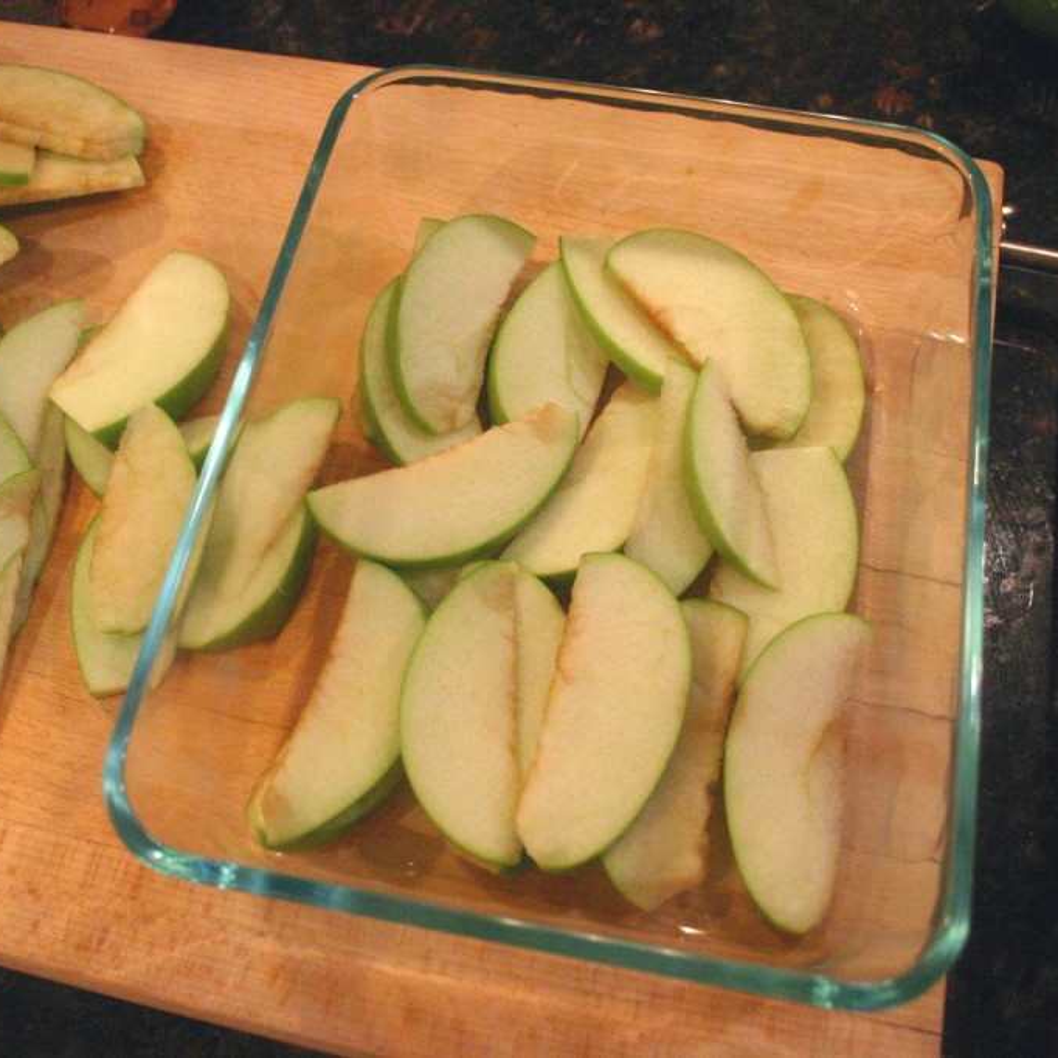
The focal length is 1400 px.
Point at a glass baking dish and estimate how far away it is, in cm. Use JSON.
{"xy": [898, 467], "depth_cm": 37.1}
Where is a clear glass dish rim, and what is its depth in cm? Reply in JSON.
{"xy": [554, 936], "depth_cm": 29.0}
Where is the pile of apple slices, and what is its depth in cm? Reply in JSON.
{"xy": [590, 571], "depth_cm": 33.0}
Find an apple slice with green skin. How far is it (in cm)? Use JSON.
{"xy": [605, 714], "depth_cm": 31.4}
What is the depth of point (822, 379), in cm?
37.3
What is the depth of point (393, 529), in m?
0.345
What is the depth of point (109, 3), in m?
0.482
